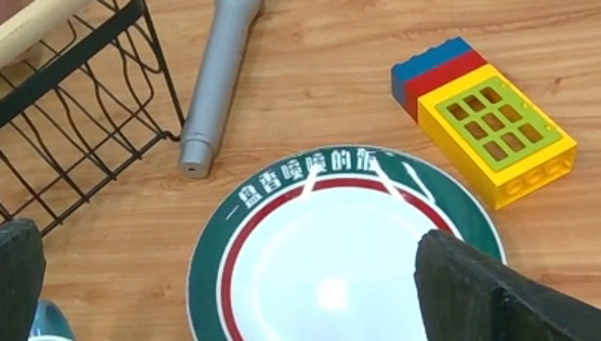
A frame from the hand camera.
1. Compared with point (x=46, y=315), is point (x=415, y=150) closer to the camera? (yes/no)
No
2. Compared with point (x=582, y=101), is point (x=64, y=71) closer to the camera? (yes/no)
Yes
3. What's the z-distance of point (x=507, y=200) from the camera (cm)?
45.5 cm
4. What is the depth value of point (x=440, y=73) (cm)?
49.9 cm
